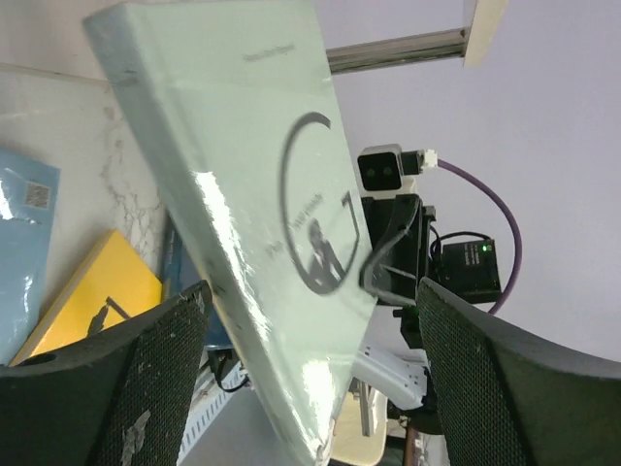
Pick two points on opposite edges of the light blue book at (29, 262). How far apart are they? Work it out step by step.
Real size ≈ 13.5 cm
Endpoints: (29, 159), (29, 333)
Size in the image = 333 - 159 = 174 px
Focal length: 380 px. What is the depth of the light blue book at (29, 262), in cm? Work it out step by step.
Distance from the camera = focal length * real size / size in the image = 380 * 13.5 / 174 = 29.5 cm
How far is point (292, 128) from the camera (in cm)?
19.7
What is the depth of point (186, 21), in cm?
13.4
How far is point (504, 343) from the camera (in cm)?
8.1
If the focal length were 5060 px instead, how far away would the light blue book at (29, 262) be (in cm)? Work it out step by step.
Distance from the camera = focal length * real size / size in the image = 5060 * 13.5 / 174 = 392.6 cm
